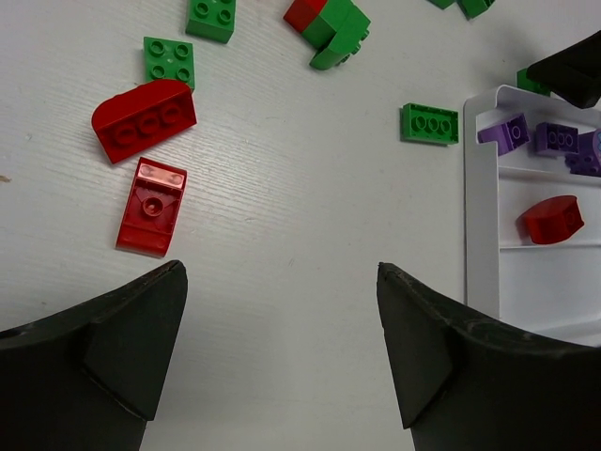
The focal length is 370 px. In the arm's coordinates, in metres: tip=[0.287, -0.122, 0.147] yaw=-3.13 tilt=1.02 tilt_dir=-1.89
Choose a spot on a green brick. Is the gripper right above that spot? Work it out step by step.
Green brick: at (424, 124)
Where the gripper would land: (201, 261)
Offset right in the image ≈ 0.204 m
Offset up in the image ≈ 0.128 m
Image right, in the arm's axes = (cos(yaw), sin(yaw)) = (cos(-3.13), sin(-3.13)) = (-1.000, -0.012)
Image up, in the arm's axes = (-sin(yaw), cos(yaw)) = (0.012, -1.000)
Move = offset right × image right + offset up × image up = 0.204 × (-1.000, -0.012) + 0.128 × (0.012, -1.000) = (-0.202, -0.130) m
Goal = tip + move = (0.287, -0.122) + (-0.202, -0.130) = (0.085, -0.252) m
Length of the move = √((-0.202)² + (-0.130)²) = 0.240 m
Lined up (within 0.02 m)? 0.240 ≥ 0.02, so no
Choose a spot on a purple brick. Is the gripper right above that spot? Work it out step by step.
Purple brick: at (512, 133)
Where the gripper would land: (201, 261)
Offset right in the image ≈ 0.313 m
Offset up in the image ≈ 0.129 m
Image right, in the arm's axes = (cos(yaw), sin(yaw)) = (cos(-3.13), sin(-3.13)) = (-1.000, -0.012)
Image up, in the arm's axes = (-sin(yaw), cos(yaw)) = (0.012, -1.000)
Move = offset right × image right + offset up × image up = 0.313 × (-1.000, -0.012) + 0.129 × (0.012, -1.000) = (-0.311, -0.133) m
Goal = tip + move = (0.287, -0.122) + (-0.311, -0.133) = (-0.024, -0.255) m
Length of the move = √((-0.311)² + (-0.133)²) = 0.338 m
Lined up (within 0.02 m)? 0.338 ≥ 0.02, so no
